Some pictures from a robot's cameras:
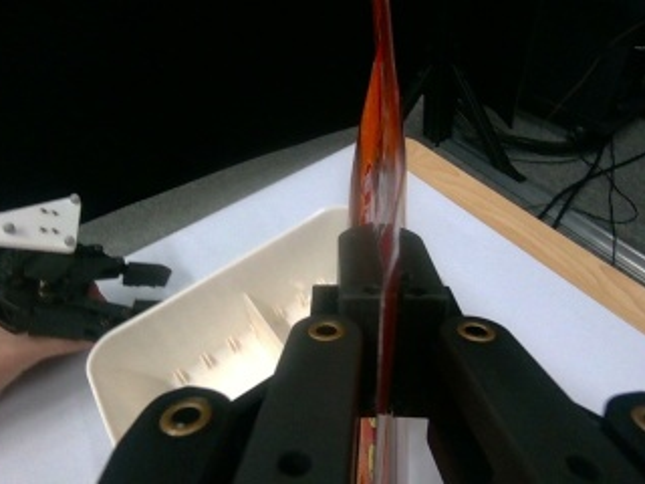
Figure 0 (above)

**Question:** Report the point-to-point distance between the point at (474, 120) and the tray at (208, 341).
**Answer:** 1.323 meters

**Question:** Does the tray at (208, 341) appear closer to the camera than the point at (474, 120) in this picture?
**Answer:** yes

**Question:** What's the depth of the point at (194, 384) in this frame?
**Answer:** 0.378 meters

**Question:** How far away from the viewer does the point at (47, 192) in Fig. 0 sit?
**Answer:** 1.235 meters

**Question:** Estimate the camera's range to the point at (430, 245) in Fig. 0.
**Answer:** 0.459 meters

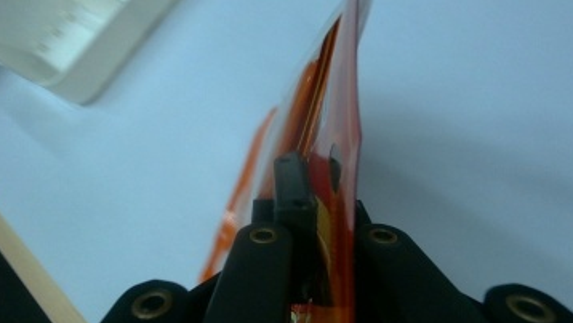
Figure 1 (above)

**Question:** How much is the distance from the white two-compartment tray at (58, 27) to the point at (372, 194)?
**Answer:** 0.421 meters

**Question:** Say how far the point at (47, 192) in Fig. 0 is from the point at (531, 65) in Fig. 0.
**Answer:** 1.590 meters

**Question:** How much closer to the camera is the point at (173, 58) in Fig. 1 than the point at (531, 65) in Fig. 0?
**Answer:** 1.135 meters

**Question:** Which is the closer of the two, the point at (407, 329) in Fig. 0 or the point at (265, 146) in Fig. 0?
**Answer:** the point at (407, 329) in Fig. 0

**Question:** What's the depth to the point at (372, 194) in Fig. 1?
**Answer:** 0.264 meters

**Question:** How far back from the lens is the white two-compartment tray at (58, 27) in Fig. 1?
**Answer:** 0.413 meters

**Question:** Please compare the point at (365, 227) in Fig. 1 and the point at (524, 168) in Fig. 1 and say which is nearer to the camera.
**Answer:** the point at (365, 227) in Fig. 1

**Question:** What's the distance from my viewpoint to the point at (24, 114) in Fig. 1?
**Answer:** 0.381 meters

